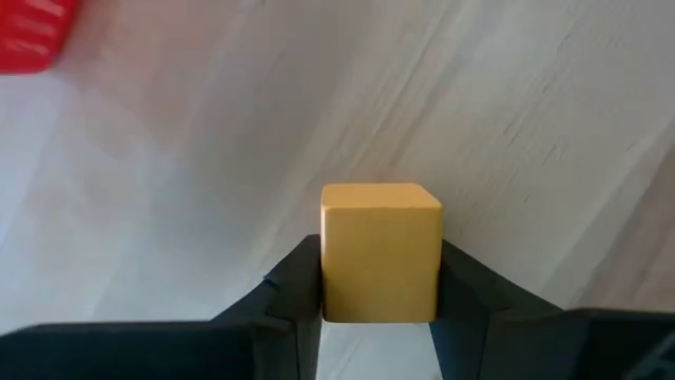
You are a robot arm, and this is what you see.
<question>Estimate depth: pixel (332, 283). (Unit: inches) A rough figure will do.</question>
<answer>About 3 inches.</answer>
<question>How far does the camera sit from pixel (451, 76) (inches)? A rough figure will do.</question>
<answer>About 4 inches.</answer>
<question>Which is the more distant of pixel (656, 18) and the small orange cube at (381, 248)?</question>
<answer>Pixel (656, 18).</answer>
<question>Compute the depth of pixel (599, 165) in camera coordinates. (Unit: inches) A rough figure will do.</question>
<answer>About 4 inches.</answer>
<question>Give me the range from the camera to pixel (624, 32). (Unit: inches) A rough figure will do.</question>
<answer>About 4 inches.</answer>
